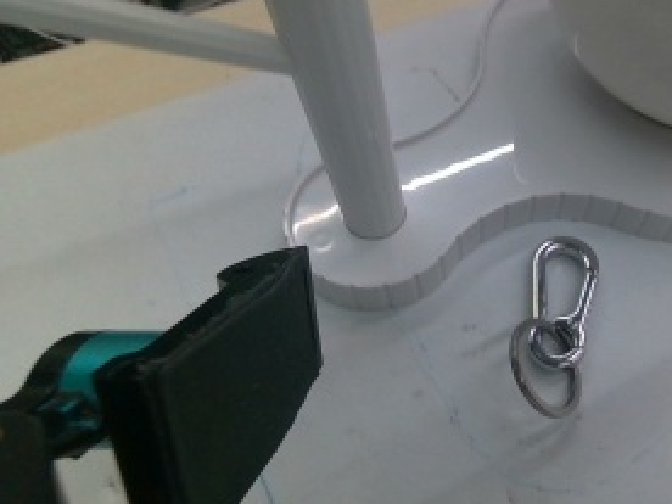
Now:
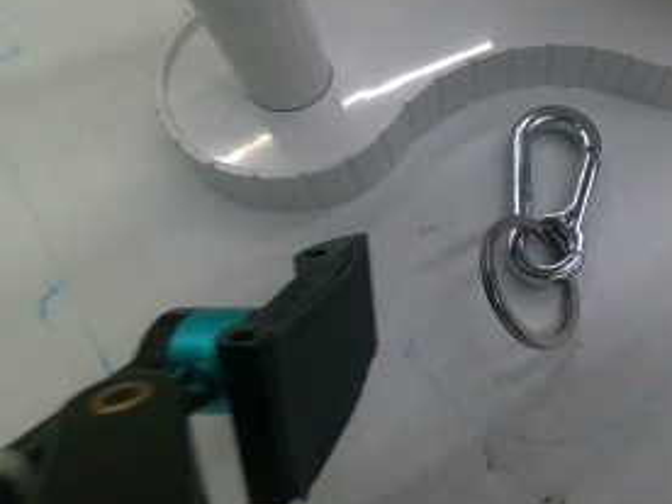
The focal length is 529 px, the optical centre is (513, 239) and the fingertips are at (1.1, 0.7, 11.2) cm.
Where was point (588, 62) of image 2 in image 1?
[589, 205]
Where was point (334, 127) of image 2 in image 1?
[408, 252]
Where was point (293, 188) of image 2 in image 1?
[376, 295]
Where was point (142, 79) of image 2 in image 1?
[272, 212]
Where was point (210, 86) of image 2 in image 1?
[323, 220]
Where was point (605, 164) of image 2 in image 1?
[601, 280]
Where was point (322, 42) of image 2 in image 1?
[402, 190]
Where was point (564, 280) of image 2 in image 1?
[570, 367]
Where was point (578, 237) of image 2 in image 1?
[580, 335]
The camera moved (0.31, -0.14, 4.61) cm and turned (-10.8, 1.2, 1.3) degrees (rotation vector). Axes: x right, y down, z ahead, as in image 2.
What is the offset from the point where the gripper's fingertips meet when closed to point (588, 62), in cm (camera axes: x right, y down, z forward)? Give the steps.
In image 1: (589, 205)
Lens distortion: small
Corrected for the turn = (589, 205) rotated by (10.8, -1.2, -1.3) degrees = (578, 101)
Parallax in y = 101 − 62 = 39 px
Pixels from centre = 101 − 239 = -138 px
Depth = (focal length × move down − pixels from centre × move ahead) / parallax = (529 × (-0.14) − (-138) × 4.61) / 39 = (-74.06 − (-636.18)) / 39 = 562.12 / 39 = 14.4 cm
Right of the camera = (x − centre x) × depth / focal length = (588 − 513) × 14.4 / 529 = 2.0 cm
Down from the camera = (y − centre y) × depth / focal length = (62 − 239) × 14.4 / 529 = -4.8 cm
From the fingertips = (right, down, depth) − fingertips = (2.0, -4.8, 14.4) − (1.1, 0.7, 11.2) = (0.9, -5.5, 3.2) cm
Between the fingers? no
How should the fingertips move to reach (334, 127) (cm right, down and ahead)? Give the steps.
In image 1: (408, 252)
Lens distortion: small
Corrected for the turn = (408, 252) rotated by (10.8, -1.2, -1.3) degrees = (394, 154)
Parallax in x = 394 − 334 = 60 px
Pixels from centre = 394 − 513 = -119 px
Depth = (focal length × move right − pixels from centre × move ahead) / parallax = (529 × 0.31 − (-119) × 4.61) / 60 = (163.99 − (-548.59)) / 60 = 712.58 / 60 = 11.9 cm
Right of the camera = (x − centre x) × depth / focal length = (334 − 513) × 11.9 / 529 = -4.0 cm
Down from the camera = (y − centre y) × depth / focal length = (127 − 239) × 11.9 / 529 = -2.5 cm
From the fingertips = (right, down, depth) − fingertips = (-4.0, -2.5, 11.9) − (1.1, 0.7, 11.2) = (-5.1, -3.2, 0.7) cm
Between the fingers? no
